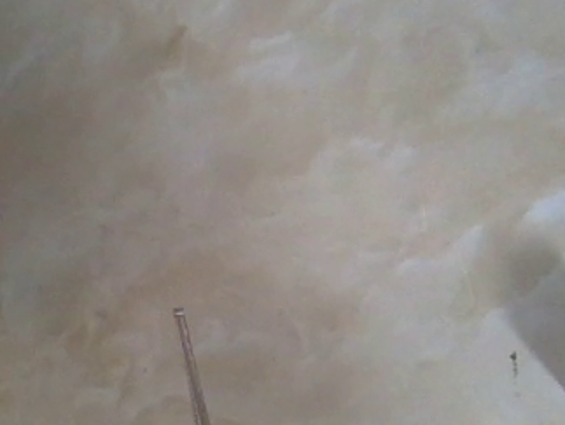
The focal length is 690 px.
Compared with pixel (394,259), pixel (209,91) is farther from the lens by three centimetres.
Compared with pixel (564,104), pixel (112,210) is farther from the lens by five centimetres.
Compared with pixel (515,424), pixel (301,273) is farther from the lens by three centimetres.
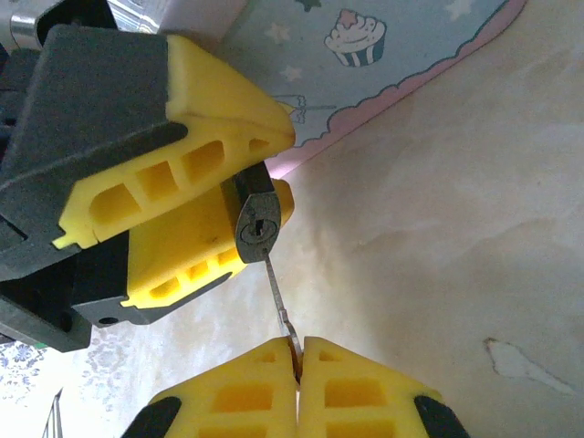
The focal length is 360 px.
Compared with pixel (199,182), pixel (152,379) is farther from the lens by sixteen centimetres.
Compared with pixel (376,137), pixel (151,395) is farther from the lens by eleven centimetres.
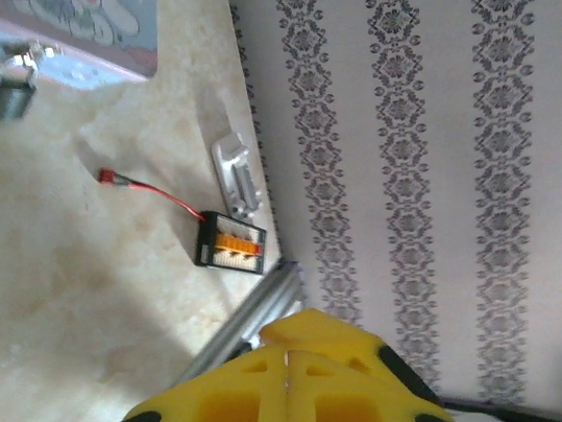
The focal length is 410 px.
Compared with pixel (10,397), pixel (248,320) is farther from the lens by thirty-one centimetres.
